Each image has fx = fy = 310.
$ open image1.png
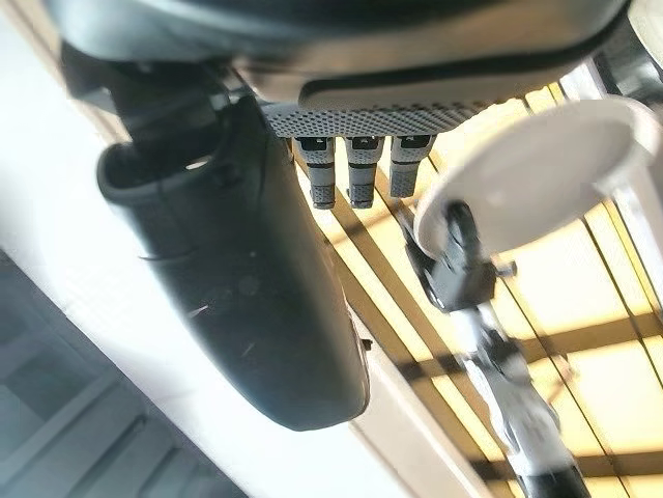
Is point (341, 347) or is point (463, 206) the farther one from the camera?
point (463, 206)

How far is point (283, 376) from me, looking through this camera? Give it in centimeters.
about 7.5 cm

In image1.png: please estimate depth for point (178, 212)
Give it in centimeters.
about 5.1 cm

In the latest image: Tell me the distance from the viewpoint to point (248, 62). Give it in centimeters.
about 4.7 cm

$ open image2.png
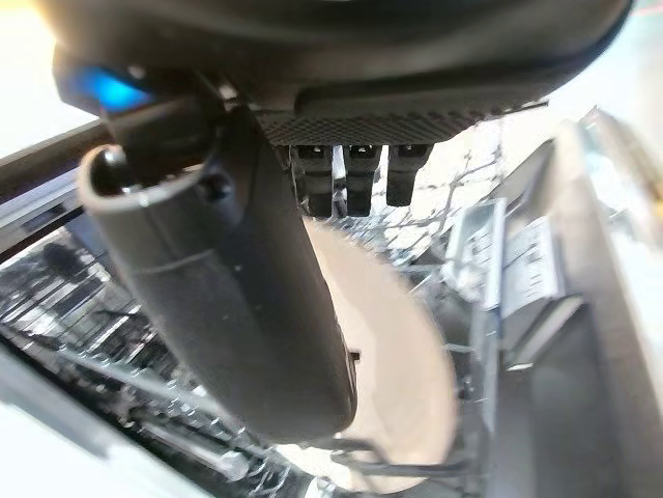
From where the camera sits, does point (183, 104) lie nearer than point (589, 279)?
yes

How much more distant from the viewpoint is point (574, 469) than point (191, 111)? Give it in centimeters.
about 14.2 cm

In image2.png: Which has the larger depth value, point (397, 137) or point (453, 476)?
point (453, 476)

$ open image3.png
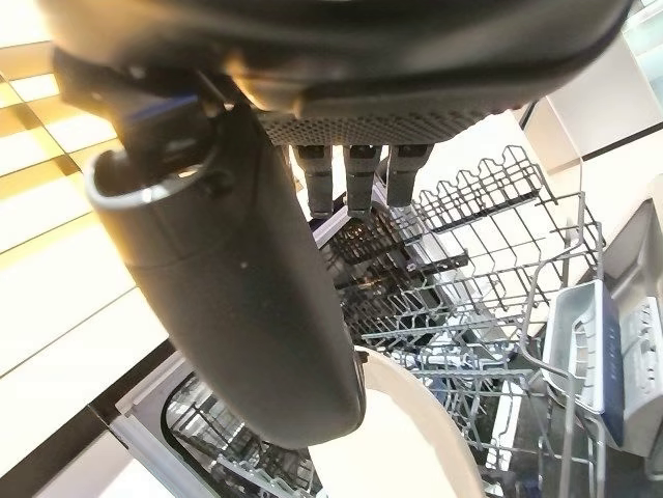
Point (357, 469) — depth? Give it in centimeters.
about 31.2 cm

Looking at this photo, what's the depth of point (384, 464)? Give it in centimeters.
about 28.9 cm

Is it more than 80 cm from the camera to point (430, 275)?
no

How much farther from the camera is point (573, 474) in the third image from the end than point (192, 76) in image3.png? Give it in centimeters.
29.8 cm

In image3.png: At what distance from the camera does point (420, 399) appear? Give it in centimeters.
about 24.6 cm

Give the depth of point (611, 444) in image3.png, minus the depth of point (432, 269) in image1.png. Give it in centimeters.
-14.7 cm

